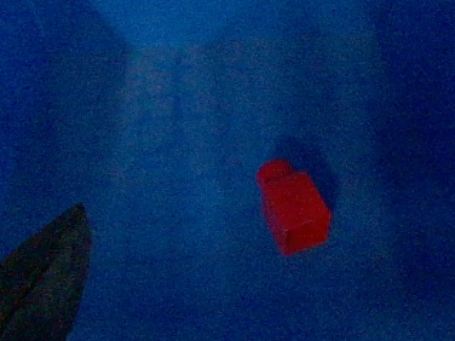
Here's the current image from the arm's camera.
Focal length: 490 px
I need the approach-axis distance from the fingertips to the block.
15.5 centimetres
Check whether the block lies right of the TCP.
yes
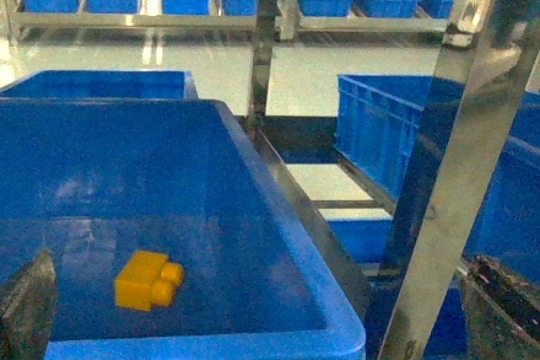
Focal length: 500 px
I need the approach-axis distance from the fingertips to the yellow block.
30.4 centimetres
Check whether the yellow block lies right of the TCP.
no
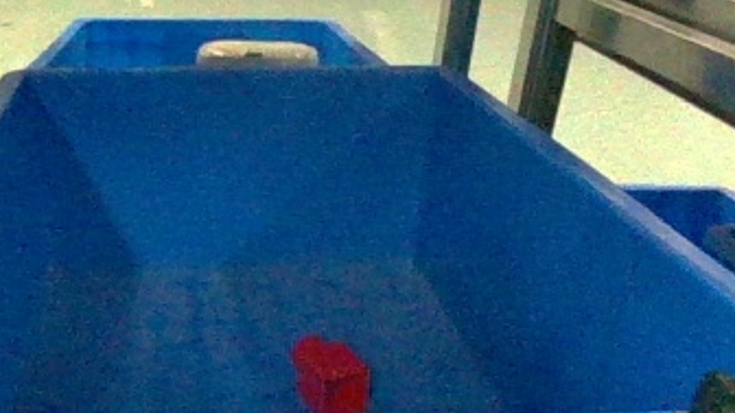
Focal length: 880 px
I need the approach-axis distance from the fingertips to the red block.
32.7 centimetres
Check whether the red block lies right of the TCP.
yes
